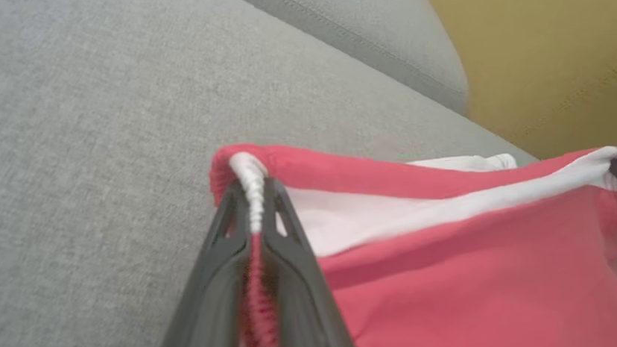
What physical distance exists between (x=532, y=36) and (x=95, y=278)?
0.71m

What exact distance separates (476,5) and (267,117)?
2.307ft

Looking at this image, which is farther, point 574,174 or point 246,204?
point 574,174

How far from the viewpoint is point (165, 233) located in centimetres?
12.6

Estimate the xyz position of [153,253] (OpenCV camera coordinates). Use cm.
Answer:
(-5.3, 2.8, 12.0)

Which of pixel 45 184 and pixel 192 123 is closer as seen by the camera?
pixel 45 184

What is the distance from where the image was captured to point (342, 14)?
18.59 inches

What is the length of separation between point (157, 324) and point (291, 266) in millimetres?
62

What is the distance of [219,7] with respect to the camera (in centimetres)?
24.8

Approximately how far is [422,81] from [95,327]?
1.750ft

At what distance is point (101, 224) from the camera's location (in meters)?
0.11

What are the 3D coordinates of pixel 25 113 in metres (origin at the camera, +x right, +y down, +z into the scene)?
(-0.104, -0.022, 0.118)

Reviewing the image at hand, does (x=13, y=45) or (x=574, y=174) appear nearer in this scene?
(x=13, y=45)

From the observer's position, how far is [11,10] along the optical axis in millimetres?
140

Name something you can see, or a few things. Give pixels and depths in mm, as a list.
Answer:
- mustard-yellow cushion (559, 8): 598 mm

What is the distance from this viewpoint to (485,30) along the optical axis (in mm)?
698

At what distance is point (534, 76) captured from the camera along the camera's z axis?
1.974 ft

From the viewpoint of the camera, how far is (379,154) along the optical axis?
9.26 inches
